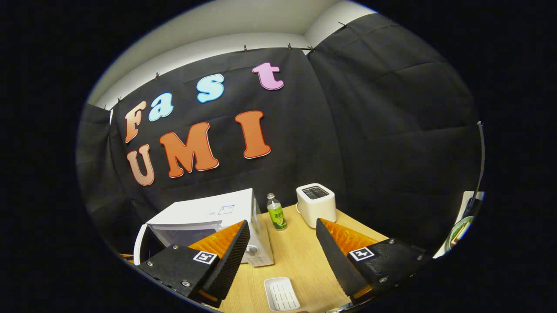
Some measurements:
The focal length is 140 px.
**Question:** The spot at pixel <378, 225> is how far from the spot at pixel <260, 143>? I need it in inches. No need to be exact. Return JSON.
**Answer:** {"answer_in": 41}

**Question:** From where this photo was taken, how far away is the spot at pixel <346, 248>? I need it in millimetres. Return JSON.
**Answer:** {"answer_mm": 80}

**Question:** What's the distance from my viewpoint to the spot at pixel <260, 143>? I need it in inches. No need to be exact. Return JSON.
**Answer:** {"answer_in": 33}

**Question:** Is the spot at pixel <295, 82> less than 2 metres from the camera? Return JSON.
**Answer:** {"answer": true}

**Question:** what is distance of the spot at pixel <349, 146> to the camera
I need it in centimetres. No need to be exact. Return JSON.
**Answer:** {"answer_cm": 88}

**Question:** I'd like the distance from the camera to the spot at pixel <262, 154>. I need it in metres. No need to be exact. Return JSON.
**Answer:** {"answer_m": 0.84}

